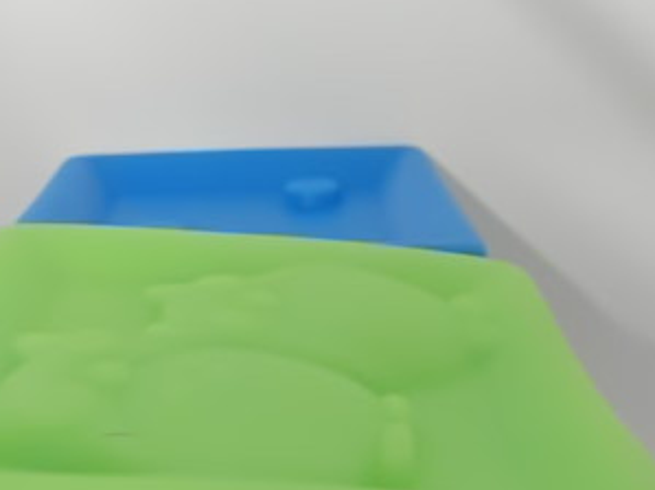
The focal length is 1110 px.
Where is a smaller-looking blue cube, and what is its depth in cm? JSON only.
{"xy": [312, 193], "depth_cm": 14.5}
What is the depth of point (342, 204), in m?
0.144
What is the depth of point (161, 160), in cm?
16.1
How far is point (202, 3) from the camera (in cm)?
15.8
